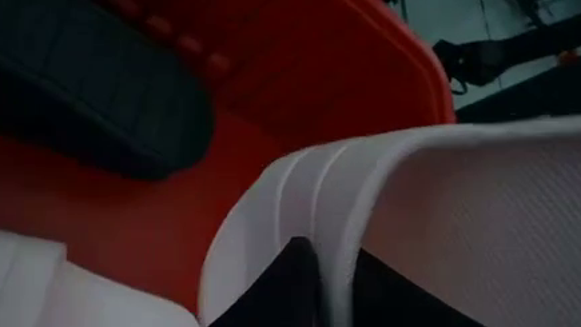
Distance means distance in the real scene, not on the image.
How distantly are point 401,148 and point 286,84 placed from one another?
0.330m

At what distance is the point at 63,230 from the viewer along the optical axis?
1.070 ft

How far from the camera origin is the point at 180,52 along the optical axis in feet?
1.291

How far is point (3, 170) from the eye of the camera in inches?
12.14

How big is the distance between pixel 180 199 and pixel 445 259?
0.994ft

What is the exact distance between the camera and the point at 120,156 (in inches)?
13.29

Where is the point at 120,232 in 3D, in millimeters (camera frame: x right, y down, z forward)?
(-142, 58, 355)

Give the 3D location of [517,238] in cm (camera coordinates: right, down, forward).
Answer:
(7.3, 2.4, 13.9)

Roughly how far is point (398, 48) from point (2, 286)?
0.328 metres

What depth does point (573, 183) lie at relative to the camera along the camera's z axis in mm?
133

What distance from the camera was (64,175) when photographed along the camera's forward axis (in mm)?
335

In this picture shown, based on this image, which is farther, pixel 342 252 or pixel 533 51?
pixel 533 51

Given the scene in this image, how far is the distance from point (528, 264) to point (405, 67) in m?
0.267

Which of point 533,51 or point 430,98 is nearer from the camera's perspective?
point 430,98

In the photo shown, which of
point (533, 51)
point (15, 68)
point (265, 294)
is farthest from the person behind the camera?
point (533, 51)

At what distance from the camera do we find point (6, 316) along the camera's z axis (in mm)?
227

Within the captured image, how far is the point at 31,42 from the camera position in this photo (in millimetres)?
278

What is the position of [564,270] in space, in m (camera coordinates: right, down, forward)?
(0.088, 0.034, 0.137)

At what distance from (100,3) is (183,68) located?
82 mm

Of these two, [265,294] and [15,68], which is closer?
[265,294]

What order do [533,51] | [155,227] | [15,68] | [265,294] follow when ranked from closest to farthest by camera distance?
1. [265,294]
2. [15,68]
3. [155,227]
4. [533,51]

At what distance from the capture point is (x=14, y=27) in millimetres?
272

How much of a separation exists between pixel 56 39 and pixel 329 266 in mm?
281
